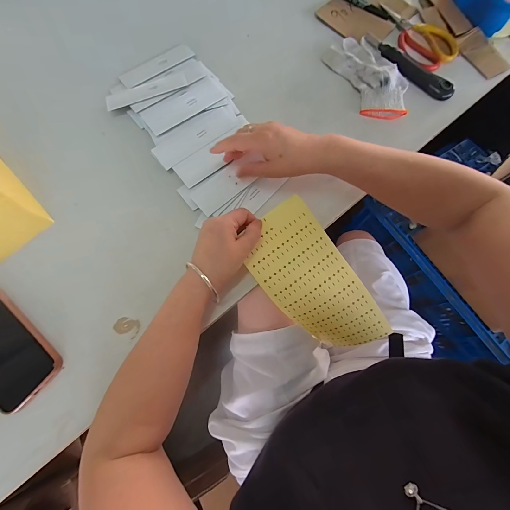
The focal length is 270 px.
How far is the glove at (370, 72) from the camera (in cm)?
45.6
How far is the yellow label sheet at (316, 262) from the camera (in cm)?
37.0
